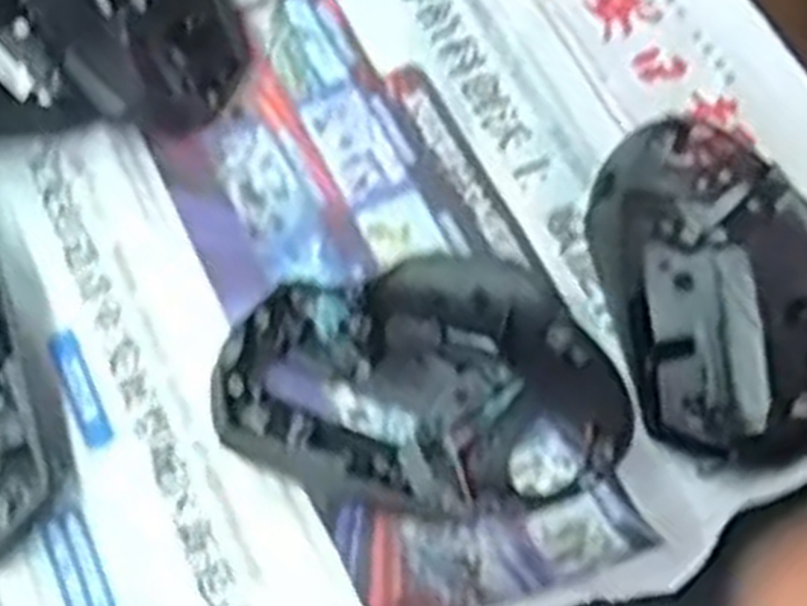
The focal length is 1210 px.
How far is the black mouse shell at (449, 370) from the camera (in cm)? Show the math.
Endpoints: (214, 424), (614, 364)
Physical span ≈ 11.7 cm
Apparent span = √((614 − 214)² + (424 − 364)²) = 404 px
Distance from the camera = focal length × physical span ÷ apparent span = 1210 × 11.7 ÷ 404 = 35.0 cm
